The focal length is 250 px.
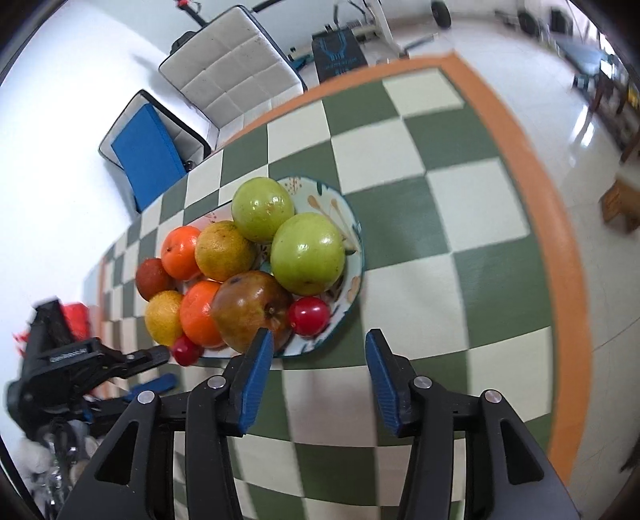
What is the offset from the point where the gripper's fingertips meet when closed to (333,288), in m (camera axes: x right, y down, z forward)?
(0.010, -0.023, 0.062)

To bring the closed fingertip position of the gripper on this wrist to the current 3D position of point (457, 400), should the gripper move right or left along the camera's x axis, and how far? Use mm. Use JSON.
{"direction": "right", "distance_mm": 49}

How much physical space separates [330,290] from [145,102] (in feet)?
3.357

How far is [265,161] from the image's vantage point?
0.268 m

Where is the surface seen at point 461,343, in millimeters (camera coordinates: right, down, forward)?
(106, 53, 155)

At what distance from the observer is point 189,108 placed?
1.323m

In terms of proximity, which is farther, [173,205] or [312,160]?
[173,205]

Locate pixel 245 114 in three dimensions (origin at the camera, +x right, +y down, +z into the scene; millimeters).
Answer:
(-285, -613, 797)

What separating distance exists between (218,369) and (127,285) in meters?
0.309

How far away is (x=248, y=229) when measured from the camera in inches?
7.42

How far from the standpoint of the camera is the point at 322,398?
0.191 meters

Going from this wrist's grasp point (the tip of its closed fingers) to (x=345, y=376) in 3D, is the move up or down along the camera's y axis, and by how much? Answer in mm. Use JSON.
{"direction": "down", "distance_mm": 49}

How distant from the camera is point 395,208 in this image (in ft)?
0.641

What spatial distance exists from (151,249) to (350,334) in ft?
1.180

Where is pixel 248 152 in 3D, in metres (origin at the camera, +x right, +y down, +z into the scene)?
(-0.091, -0.154, 0.286)

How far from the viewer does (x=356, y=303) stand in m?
0.195

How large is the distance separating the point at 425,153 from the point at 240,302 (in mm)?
198

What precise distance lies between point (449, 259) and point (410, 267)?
0.106 feet

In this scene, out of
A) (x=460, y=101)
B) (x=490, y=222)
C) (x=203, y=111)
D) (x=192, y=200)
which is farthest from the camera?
(x=203, y=111)

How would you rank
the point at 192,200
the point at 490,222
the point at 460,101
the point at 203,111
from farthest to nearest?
1. the point at 203,111
2. the point at 192,200
3. the point at 460,101
4. the point at 490,222

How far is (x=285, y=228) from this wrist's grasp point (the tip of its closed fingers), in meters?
0.081

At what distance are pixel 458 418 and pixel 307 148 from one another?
0.266 metres

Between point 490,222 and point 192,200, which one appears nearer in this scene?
point 490,222

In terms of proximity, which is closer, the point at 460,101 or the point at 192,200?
the point at 460,101

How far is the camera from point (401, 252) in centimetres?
18.7

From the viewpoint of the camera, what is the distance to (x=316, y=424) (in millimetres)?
188

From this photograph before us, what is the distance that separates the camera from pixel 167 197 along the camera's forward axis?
357mm
